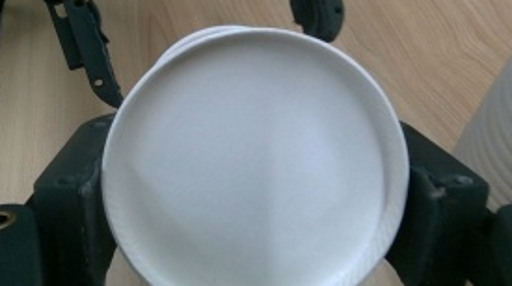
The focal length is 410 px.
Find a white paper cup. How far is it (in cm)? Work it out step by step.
Position in the image: (256, 160)
Edge pixels: (102, 166), (407, 185)
Span in pixels = √((407 − 102)² + (185 − 166)²) = 306 px
True span ≈ 5.8 cm
Depth = focal length × true span ÷ span in pixels = 410 × 5.8 ÷ 306 = 7.8 cm
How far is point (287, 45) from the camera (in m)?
0.07
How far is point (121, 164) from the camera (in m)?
0.08
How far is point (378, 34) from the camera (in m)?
0.26
